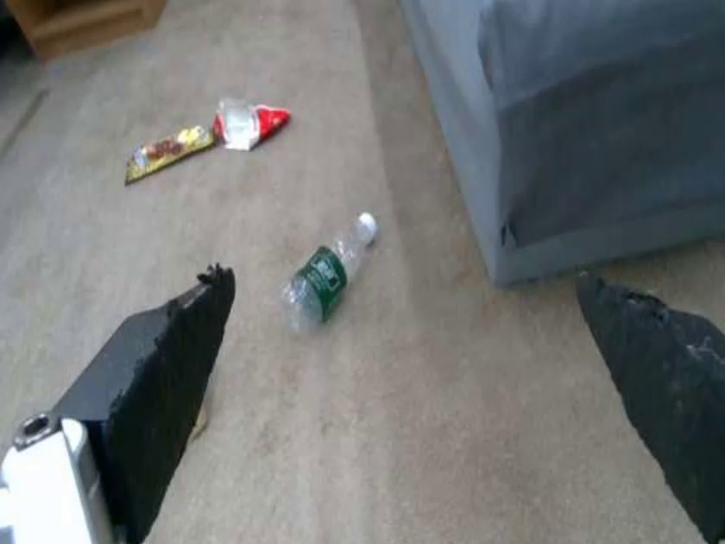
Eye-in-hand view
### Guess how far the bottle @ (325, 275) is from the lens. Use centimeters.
Approximately 58 cm

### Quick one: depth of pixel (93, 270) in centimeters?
Approximately 78 cm

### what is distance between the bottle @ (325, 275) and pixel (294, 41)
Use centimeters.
Approximately 77 cm

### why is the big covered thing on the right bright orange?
it's actually grey-blue, not orange

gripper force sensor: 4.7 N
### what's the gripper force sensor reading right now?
4.7 N

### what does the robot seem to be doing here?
picking up litter

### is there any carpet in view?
yes, the floor looks carpeted.

